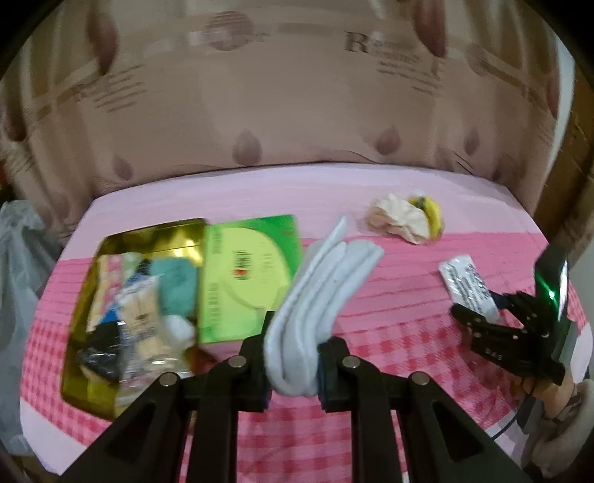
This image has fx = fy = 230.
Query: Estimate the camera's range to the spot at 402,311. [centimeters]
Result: 23.2 cm
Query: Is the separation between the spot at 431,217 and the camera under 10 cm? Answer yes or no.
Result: No
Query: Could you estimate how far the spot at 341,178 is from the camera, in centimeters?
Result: 39.8 cm
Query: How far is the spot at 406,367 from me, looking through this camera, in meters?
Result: 0.191 m
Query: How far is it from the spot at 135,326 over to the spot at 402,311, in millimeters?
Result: 274 mm
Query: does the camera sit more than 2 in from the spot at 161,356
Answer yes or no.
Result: Yes
